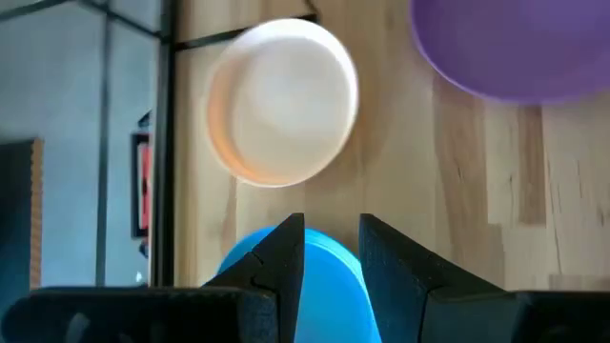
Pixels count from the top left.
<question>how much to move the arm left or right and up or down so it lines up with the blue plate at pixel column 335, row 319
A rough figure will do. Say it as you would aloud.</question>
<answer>right: two centimetres, down: nineteen centimetres</answer>
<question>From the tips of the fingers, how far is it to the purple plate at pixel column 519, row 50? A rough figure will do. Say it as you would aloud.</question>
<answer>twenty-seven centimetres</answer>
